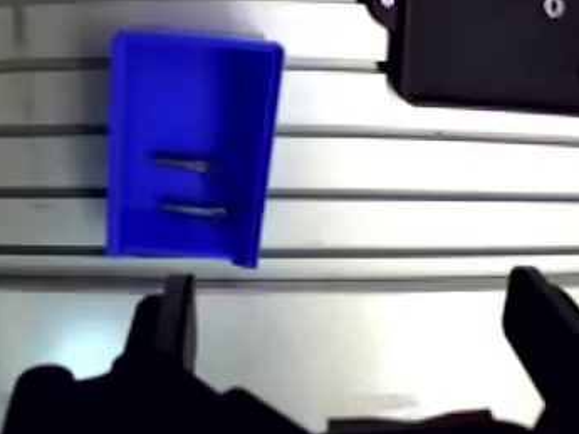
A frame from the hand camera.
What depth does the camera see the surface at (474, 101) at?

Close to 0.467 m.

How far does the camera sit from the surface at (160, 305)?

Around 0.147 m.

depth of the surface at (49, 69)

Maybe 0.435 m.

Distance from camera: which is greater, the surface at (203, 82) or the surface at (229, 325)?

The surface at (229, 325), by depth.

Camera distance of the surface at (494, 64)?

It's about 0.458 m away.

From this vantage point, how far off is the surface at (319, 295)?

Its depth is about 0.512 m.

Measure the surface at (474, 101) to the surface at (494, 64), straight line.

Looks like 0.032 m.

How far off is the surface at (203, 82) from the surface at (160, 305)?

Around 0.321 m.

